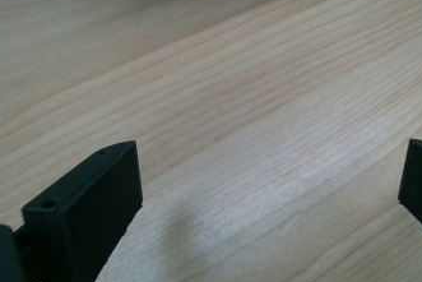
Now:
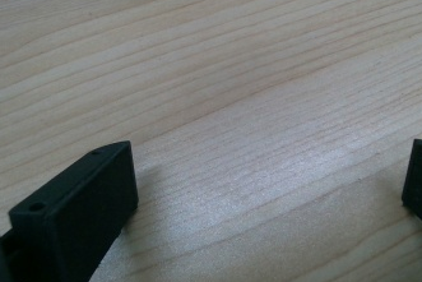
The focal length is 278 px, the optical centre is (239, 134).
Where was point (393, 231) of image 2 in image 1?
[343, 246]
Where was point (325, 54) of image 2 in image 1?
[278, 95]
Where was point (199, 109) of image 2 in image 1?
[173, 157]
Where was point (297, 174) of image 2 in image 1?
[260, 206]
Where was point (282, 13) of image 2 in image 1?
[239, 61]
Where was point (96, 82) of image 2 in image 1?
[82, 143]
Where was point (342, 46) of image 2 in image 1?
[292, 86]
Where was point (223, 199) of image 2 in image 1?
[199, 236]
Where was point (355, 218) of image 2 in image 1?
[310, 239]
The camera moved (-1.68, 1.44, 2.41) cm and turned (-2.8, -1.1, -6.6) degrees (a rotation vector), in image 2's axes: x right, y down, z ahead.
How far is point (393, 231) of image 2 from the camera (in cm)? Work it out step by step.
Same point in image 1: (343, 246)
Lens distortion: small
Corrected for the turn = (343, 246) rotated by (2.8, 1.1, 6.6) degrees = (334, 243)
Parallax in x = 334 − 393 = -59 px
Pixels from centre = 334 − 239 = 95 px
Depth = (focal length × move right − pixels from centre × move ahead) ÷ parallax = (278 × (-1.68) − 95 × 2.41) ÷ (-59) = (-467.04 − 228.95) ÷ (-59) = -695.99 ÷ (-59) = 11.8 cm
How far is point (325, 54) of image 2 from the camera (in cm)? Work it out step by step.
Same point in image 1: (278, 95)
Lens distortion: small
Corrected for the turn = (278, 95) rotated by (2.8, 1.1, 6.6) degrees = (289, 86)
Parallax in x = 289 − 325 = -36 px
Pixels from centre = 289 − 239 = 50 px
Depth = (focal length × move right − pixels from centre × move ahead) ÷ parallax = (278 × (-1.68) − 50 × 2.41) ÷ (-36) = (-467.04 − 120.5) ÷ (-36) = -587.54 ÷ (-36) = 16.3 cm
